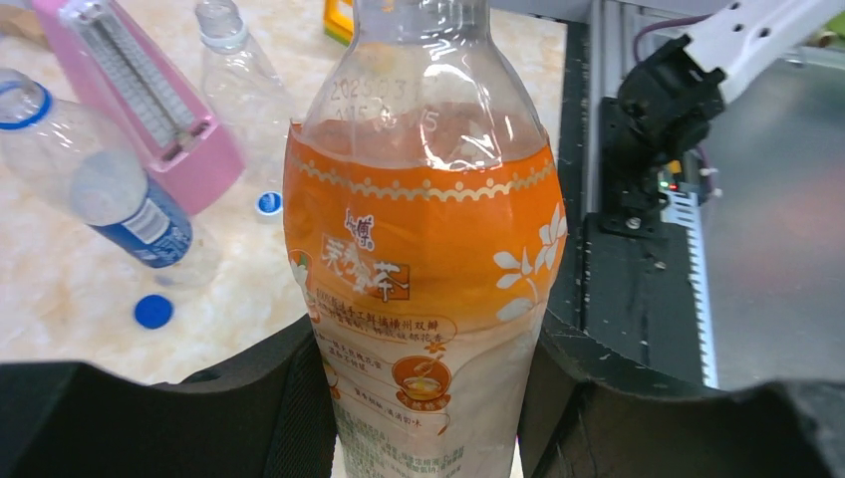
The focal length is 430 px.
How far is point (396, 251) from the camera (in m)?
0.075
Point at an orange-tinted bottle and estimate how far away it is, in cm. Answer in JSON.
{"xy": [428, 249], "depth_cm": 7.3}
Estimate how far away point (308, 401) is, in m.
0.088
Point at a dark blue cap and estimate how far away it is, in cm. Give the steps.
Location: (153, 311)
Opposite edges: (153, 295), (153, 329)
Apparent size = 329 - 295 = 34 px
Physical size ≈ 3.1 cm
Depth = focal length × physical size / apparent size = 430 × 3.1 / 34 = 39.2 cm
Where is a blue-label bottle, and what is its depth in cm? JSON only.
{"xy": [110, 189], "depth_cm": 27.1}
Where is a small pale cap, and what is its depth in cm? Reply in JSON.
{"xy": [267, 203], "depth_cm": 44.7}
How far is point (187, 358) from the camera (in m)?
0.382
